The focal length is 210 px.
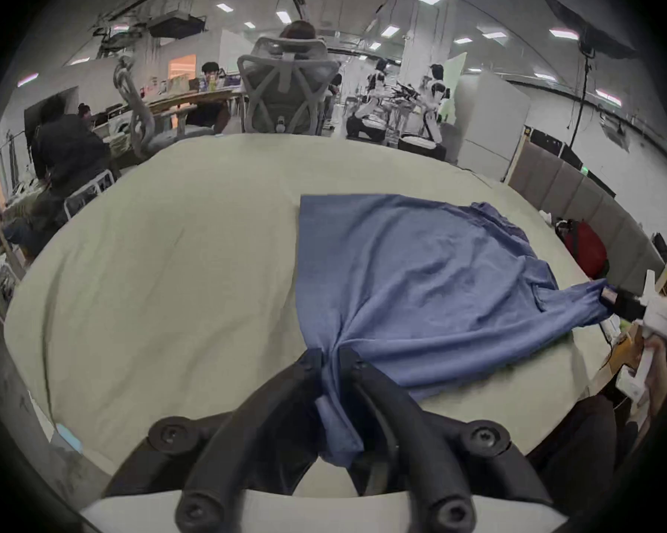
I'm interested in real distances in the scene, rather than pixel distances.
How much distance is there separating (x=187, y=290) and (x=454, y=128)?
12.861 ft

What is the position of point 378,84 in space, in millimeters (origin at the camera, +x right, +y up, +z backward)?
(736, 2886, -2505)

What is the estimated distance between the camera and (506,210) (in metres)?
0.644

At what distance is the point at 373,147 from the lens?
890 mm

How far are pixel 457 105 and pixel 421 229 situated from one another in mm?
3739

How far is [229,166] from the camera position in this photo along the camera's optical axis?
20.99 inches

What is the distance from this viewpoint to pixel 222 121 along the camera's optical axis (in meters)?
1.777

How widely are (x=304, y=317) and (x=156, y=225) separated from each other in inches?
13.82

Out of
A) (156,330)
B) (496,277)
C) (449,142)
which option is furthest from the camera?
(449,142)

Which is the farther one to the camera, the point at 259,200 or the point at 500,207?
the point at 500,207

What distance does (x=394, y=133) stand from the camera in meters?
3.235

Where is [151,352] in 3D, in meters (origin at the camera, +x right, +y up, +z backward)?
(-0.199, -0.097, -0.164)

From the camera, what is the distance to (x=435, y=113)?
2238mm

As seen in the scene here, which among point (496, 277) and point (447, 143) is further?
point (447, 143)

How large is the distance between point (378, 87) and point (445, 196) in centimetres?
330.5

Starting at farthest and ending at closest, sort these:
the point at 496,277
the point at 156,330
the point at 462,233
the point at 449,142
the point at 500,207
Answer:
the point at 449,142
the point at 500,207
the point at 462,233
the point at 496,277
the point at 156,330

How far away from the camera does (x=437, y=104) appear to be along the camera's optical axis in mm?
2033

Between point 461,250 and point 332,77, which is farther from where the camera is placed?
point 332,77

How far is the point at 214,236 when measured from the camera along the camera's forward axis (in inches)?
12.20

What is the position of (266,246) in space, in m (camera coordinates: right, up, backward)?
(-0.102, 0.031, -0.310)

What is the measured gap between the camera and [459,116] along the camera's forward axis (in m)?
2.394

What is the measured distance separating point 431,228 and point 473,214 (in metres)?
0.192

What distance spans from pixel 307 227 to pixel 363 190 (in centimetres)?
23.3
